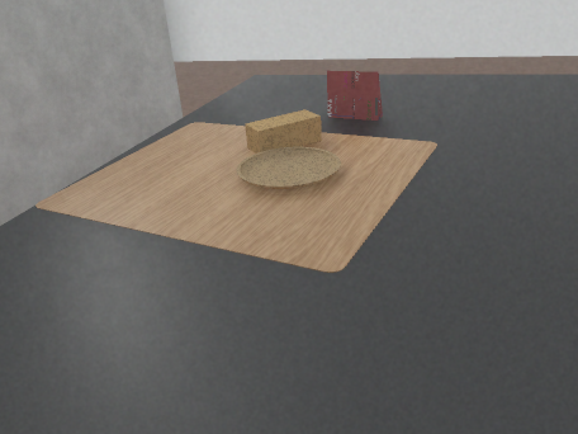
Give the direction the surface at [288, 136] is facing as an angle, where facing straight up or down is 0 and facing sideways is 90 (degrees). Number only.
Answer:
90
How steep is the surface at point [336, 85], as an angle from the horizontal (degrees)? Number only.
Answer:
90
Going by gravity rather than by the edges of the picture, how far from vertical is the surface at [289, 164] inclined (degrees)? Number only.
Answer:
90
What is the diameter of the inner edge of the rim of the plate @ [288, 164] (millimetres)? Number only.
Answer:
125
